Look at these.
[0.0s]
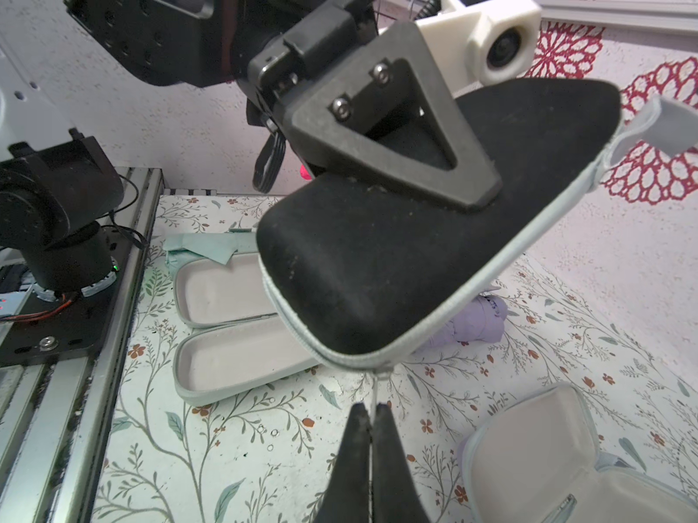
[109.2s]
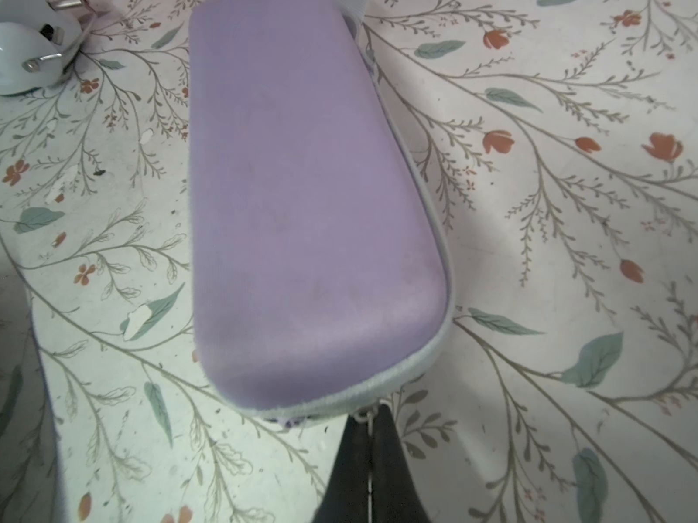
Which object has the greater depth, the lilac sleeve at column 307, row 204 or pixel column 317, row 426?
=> pixel column 317, row 426
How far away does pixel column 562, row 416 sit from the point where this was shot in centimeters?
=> 10.2 centimeters
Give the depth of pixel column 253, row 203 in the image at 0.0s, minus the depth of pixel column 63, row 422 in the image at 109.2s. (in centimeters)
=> 43.4 centimeters
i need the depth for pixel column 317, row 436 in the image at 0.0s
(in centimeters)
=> 27.6 centimeters
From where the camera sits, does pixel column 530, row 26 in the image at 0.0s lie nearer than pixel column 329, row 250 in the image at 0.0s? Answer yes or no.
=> no
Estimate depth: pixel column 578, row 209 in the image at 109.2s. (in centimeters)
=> 12.7 centimeters
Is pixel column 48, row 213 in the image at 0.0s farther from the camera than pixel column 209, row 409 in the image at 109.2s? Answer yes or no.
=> yes
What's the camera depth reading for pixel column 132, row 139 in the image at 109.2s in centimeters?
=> 20.2 centimeters
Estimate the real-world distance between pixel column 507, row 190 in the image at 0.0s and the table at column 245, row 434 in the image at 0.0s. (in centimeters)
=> 27.8 centimeters
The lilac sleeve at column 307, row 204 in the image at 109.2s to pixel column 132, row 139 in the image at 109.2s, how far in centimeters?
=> 17.9 centimeters
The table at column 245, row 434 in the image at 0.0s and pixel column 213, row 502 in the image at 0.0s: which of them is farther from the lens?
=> the table at column 245, row 434 in the image at 0.0s
